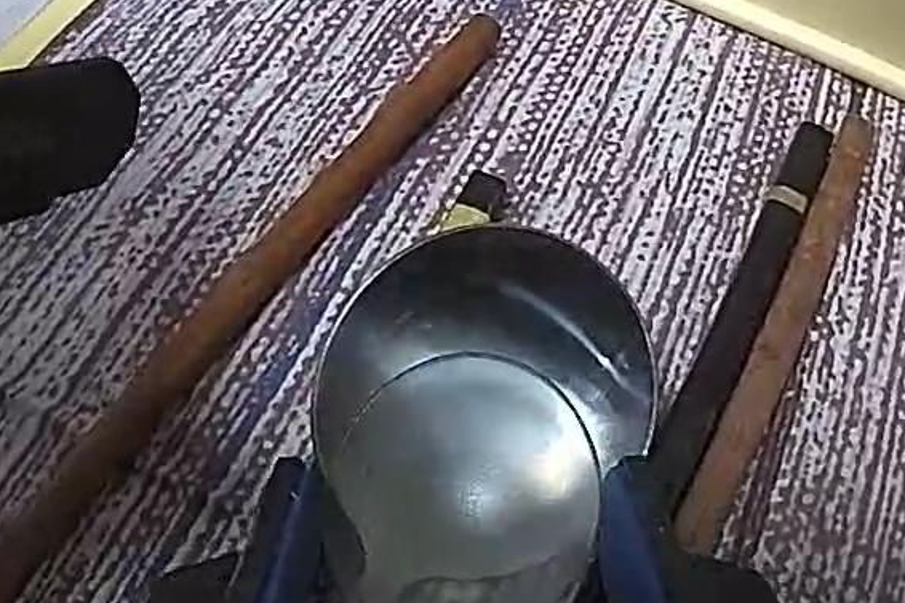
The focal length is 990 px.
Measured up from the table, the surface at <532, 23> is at 0.0 centimetres.
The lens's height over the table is 13.2 centimetres.
